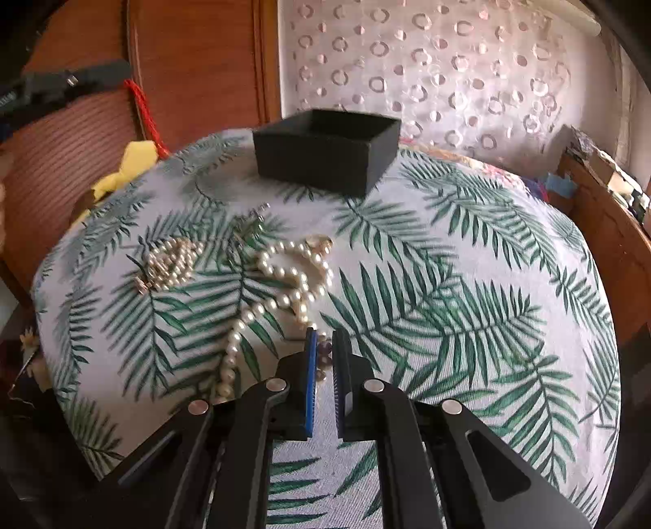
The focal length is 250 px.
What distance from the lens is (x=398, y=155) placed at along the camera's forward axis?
30.3cm

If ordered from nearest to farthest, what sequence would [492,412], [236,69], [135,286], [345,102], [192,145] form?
[492,412], [135,286], [192,145], [236,69], [345,102]

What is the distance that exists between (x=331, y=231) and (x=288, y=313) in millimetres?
80

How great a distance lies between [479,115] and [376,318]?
80.89 inches

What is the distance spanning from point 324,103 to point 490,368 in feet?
7.589

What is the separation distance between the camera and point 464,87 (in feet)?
4.074

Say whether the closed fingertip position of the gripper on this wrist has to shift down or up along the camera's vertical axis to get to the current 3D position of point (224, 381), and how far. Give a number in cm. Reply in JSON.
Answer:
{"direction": "down", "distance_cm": 1.9}

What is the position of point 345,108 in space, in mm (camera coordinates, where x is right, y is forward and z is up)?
(176, 1795, 1413)

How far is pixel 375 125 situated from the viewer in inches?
10.59

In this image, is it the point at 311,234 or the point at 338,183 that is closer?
the point at 311,234

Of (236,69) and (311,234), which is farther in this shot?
(236,69)

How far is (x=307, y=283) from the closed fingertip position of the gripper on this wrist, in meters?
0.043

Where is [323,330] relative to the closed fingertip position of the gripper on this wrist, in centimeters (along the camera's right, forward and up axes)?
(-0.2, 0.9, 0.5)

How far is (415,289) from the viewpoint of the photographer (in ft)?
0.509

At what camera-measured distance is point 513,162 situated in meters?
1.428

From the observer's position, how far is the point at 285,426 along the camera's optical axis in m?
0.067

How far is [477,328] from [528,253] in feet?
0.388

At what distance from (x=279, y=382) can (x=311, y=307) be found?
71 mm

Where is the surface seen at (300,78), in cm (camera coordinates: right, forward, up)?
(-21.4, 171.8, 174.0)

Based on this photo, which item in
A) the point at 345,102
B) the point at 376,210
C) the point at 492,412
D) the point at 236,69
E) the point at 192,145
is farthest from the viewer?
the point at 345,102

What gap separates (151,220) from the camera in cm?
22.2

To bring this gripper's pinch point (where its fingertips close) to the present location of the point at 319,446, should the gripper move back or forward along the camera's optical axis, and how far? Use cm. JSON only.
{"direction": "back", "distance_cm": 3.3}

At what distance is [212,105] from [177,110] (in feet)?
0.643

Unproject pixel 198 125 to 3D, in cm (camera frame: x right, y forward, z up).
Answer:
(-54.8, 85.1, 64.6)

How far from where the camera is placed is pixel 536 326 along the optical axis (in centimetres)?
12.8

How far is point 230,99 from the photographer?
93.1 cm

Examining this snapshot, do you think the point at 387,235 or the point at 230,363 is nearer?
the point at 230,363
